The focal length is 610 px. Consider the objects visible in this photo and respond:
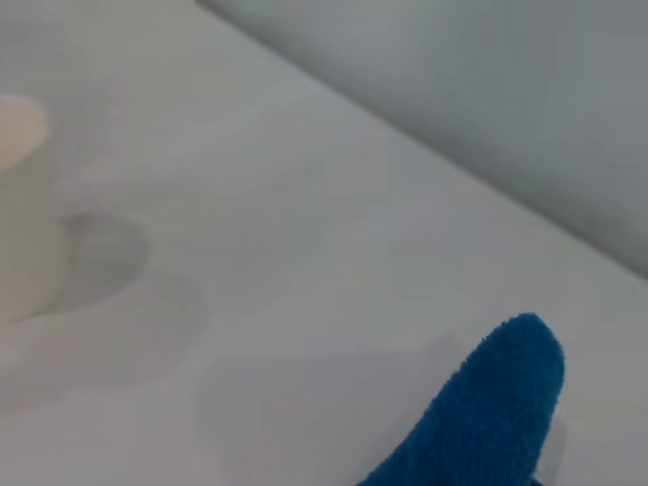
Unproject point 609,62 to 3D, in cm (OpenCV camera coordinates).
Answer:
(14.9, -9.8, 33.2)

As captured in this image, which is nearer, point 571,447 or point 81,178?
point 571,447

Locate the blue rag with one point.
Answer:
[486,410]

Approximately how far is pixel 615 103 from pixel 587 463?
7.55 inches

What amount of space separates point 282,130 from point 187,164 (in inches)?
3.08

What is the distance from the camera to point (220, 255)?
14.06 inches

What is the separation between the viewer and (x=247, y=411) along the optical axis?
0.287 meters

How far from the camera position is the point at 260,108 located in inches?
18.68

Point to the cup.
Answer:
(20, 208)

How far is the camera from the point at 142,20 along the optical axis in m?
0.562

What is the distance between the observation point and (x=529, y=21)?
1.129 feet

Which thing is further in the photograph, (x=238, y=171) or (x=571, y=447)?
(x=238, y=171)

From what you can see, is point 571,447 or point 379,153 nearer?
point 571,447

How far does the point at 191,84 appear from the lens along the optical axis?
494 mm

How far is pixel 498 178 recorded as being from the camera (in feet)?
1.395

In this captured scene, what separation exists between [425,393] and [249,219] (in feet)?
0.509

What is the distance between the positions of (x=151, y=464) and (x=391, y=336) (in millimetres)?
130

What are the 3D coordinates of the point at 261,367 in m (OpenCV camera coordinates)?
(-0.034, 0.061, 0.304)

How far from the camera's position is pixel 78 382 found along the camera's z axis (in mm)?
293
